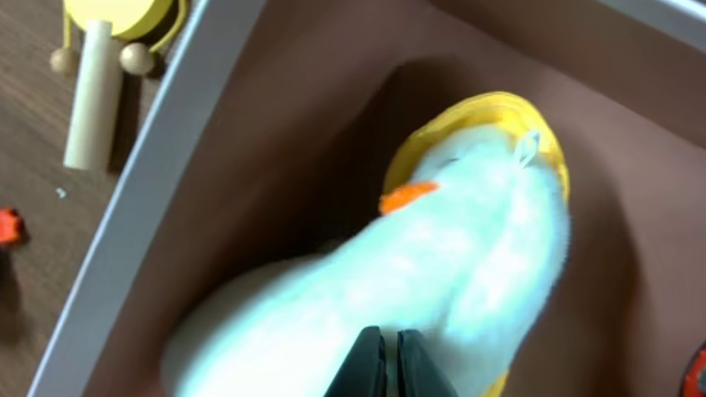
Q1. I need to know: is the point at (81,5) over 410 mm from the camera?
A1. no

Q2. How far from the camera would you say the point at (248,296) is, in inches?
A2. ~5.0 in

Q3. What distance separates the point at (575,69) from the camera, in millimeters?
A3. ~125 mm

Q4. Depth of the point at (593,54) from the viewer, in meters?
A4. ~0.097 m

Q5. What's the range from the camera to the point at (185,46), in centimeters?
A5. ~8.6 cm

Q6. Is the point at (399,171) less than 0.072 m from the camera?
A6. no

